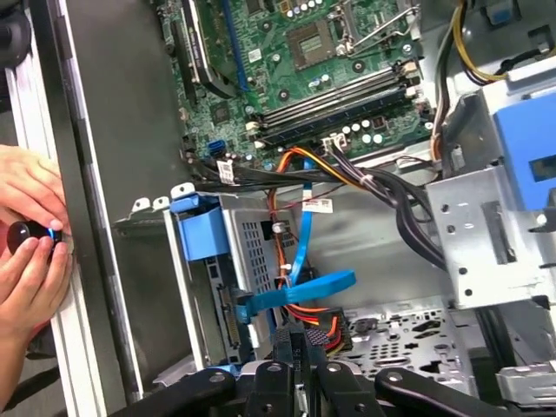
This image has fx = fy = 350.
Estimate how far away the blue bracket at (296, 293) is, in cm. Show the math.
True size ≈ 7.7 cm
Opposite edges: (237, 314), (354, 274)
Apparent size = sqrt((354 - 237)^2 + (314 - 274)^2) = 124 px
Distance from the camera = focal length * true size / apparent size = 350 * 7.7 / 124 = 21.7 cm
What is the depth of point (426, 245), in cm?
19.9
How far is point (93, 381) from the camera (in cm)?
45.7
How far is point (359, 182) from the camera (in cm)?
26.0
